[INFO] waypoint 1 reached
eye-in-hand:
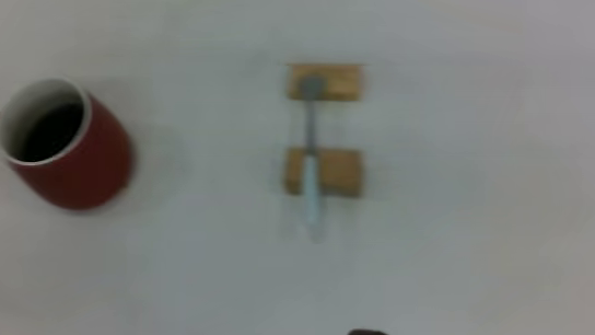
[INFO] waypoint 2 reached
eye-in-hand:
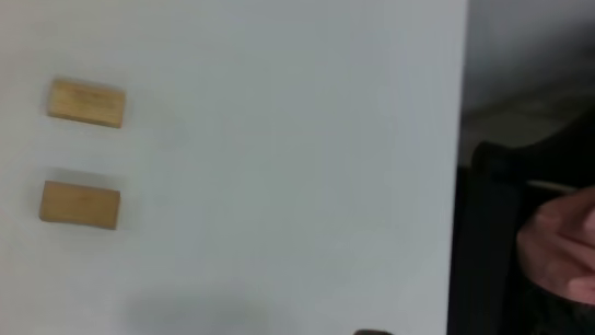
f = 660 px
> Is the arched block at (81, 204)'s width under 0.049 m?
Yes.
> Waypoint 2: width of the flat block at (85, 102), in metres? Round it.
0.03 m.
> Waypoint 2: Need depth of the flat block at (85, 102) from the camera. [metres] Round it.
0.57 m.
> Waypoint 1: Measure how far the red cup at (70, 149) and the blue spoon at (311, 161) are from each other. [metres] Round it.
0.18 m.
